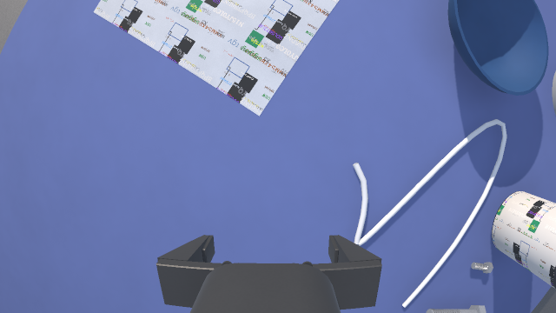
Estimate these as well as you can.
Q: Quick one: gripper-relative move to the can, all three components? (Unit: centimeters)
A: right: 24.2 cm, down: 2.3 cm, forward: 2.2 cm
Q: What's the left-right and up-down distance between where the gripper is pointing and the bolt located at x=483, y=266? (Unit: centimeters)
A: right: 23.7 cm, down: 8.2 cm
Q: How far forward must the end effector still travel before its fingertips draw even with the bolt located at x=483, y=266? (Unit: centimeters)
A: roughly 7.2 cm
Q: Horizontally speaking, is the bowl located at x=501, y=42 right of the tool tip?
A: yep
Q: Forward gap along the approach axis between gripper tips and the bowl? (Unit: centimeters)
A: roughly 7.7 cm
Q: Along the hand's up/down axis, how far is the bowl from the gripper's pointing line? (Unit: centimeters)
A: up: 16.5 cm
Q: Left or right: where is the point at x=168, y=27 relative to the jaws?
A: left
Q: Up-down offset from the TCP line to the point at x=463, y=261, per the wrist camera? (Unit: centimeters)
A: down: 7.5 cm
